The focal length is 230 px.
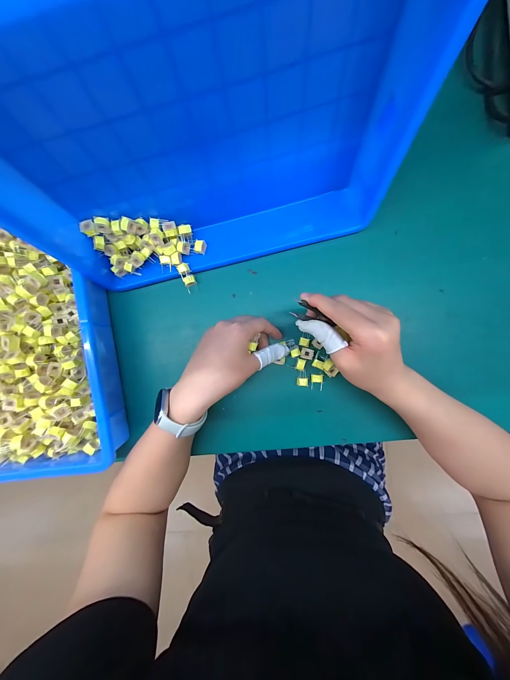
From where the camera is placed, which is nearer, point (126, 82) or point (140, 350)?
point (126, 82)

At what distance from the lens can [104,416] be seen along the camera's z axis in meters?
0.288

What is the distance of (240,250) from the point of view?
1.118 feet

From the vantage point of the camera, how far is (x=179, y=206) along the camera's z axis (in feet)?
0.956

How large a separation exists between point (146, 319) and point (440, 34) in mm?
376

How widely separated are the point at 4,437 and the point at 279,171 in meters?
0.450

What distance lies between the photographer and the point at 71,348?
30.0 centimetres

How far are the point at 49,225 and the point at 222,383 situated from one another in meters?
0.245

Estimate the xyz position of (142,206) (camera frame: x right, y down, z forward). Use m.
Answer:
(-0.135, -0.160, 0.281)

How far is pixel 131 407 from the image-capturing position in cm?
34.9

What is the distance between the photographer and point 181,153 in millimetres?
233

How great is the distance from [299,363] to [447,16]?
29.2 centimetres

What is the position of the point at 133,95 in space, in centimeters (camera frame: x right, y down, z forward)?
(-9.3, -18.9, 18.1)

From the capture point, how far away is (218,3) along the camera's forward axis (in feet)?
0.491

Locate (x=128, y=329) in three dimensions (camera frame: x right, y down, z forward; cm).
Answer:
(-18.7, -1.5, 34.5)

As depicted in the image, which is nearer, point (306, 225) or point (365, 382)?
point (365, 382)

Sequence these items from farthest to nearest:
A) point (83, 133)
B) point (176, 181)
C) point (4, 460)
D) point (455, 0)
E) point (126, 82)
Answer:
point (4, 460), point (176, 181), point (83, 133), point (126, 82), point (455, 0)

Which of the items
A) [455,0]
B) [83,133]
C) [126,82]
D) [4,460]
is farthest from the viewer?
[4,460]

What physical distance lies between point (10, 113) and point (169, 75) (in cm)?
12.4

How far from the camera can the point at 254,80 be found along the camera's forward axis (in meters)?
0.188

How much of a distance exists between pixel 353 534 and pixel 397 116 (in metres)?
0.526

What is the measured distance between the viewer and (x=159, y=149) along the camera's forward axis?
0.224 meters

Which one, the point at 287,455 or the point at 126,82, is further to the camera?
the point at 287,455
